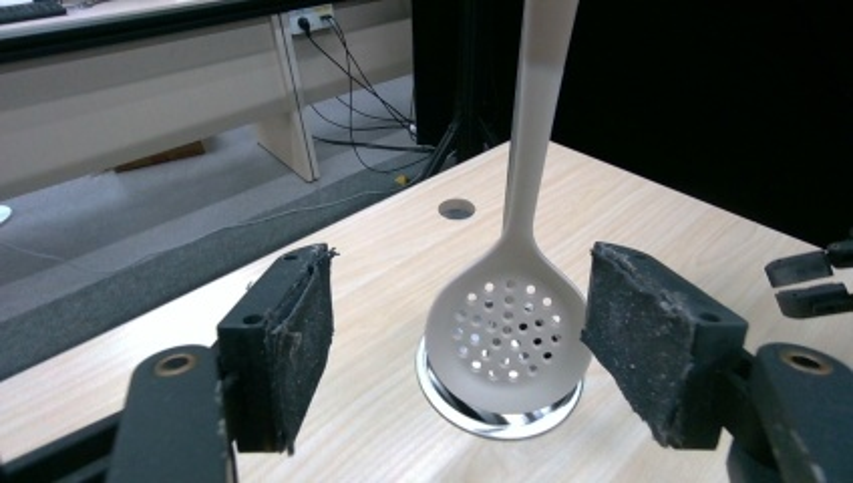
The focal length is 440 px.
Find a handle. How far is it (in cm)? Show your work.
Position in the image: (544, 89)
Edges: (513, 114), (553, 120)
Size in the image = √((553 − 513)² + (120 − 114)²) = 40 px
Actual size ≈ 1.7 cm
Depth = focal length × actual size ÷ size in the image = 440 × 1.7 ÷ 40 = 18.7 cm
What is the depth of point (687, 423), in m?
0.073
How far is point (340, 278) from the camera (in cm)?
48.3
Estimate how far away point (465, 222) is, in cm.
56.3
